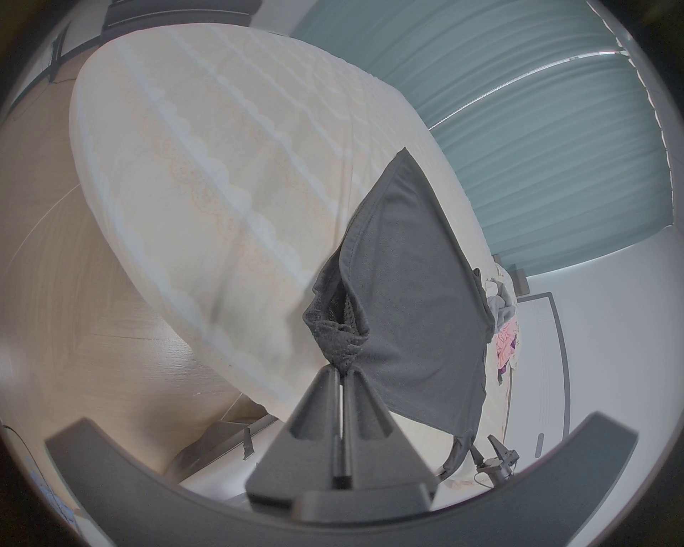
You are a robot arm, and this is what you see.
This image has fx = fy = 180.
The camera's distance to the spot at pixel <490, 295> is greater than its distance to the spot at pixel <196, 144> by 506 millimetres.
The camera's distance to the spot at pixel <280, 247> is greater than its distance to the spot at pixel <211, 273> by 34 millimetres.
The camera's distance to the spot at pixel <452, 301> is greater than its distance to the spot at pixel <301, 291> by 187 millimetres.
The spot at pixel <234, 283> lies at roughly 109 millimetres from the camera.
